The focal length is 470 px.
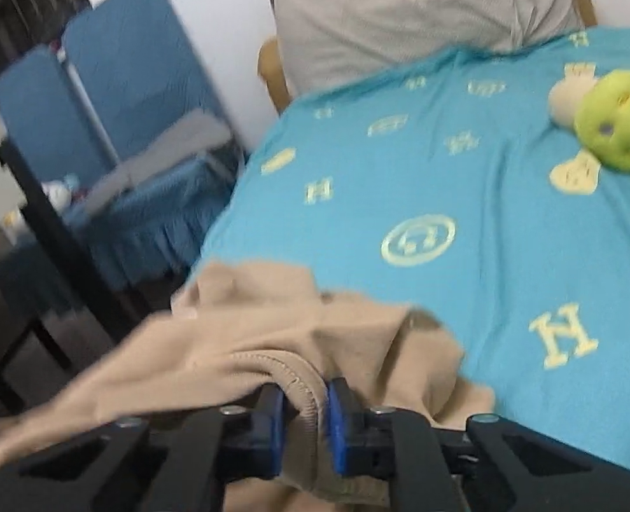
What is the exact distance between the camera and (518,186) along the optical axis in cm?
45.1

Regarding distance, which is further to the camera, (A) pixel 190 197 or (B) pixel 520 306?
(A) pixel 190 197

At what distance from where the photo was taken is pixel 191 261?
1.096 m

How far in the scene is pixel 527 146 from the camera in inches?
20.07

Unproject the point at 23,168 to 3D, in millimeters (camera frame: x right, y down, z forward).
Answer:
(-516, -163, 720)

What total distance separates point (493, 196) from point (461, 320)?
0.172m

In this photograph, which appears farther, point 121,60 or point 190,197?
point 121,60

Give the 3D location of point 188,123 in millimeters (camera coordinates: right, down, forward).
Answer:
(-347, -370, 1243)

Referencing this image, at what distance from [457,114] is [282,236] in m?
0.333

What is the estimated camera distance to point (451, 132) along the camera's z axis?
0.624 meters

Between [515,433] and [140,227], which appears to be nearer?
[515,433]

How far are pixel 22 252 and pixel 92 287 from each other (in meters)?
0.456

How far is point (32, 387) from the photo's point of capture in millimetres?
1345

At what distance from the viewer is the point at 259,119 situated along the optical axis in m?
1.312

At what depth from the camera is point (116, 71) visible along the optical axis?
1233 millimetres

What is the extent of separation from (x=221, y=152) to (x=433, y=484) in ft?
3.477

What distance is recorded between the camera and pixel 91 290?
84.6cm

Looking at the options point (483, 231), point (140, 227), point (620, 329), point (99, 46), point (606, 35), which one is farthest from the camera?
point (99, 46)

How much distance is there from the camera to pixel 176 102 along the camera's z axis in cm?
127.8

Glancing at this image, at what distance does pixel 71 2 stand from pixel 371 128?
1190 mm

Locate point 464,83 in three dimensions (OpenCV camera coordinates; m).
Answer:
(0.268, -0.313, 0.785)

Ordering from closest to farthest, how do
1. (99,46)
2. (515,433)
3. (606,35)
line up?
(515,433), (606,35), (99,46)

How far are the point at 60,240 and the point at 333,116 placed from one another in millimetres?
574
